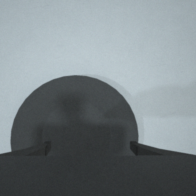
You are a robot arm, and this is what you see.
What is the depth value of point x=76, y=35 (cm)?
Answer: 22.3
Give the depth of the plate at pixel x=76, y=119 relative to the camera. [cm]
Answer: 21.7
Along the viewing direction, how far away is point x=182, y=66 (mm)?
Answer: 263
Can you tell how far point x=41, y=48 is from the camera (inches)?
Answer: 8.3
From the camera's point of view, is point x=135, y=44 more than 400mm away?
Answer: Nope
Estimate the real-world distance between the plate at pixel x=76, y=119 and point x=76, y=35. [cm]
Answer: 17.6
